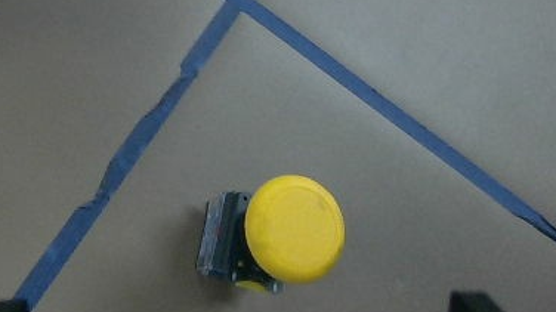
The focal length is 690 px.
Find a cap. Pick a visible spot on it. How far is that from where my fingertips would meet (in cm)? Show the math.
Where the fingertips would meet: at (233, 309), depth ≈ 16.0 cm
Cap: at (293, 216), depth ≈ 24.5 cm
Forward = object depth - fingertip depth = 24.5 - 16.0 = 8.5 cm
Right of the fingertips ≈ 2.7 cm
Down from the fingertips ≈ -0.3 cm
Total distance = sqrt(forward^2 + right^2 + down^2) = sqrt(8.5^2 + 2.7^2 + (-0.3)^2) = 8.9 cm
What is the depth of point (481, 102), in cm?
37.9
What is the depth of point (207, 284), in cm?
30.9
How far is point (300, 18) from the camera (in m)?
0.365
